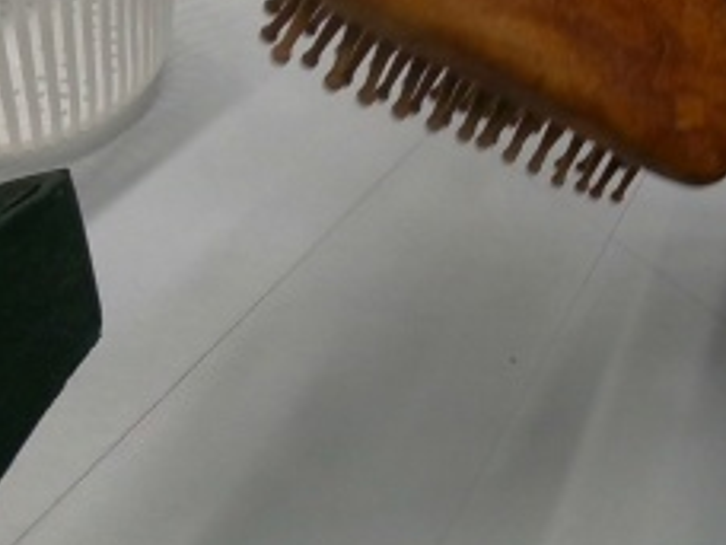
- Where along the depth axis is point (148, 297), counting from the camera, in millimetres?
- 225 millimetres
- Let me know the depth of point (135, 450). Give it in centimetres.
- 20 centimetres
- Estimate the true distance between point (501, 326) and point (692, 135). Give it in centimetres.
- 14 centimetres
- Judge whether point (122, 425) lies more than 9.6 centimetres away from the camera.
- Yes
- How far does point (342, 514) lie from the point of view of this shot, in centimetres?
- 21 centimetres
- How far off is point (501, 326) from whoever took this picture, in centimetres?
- 26 centimetres
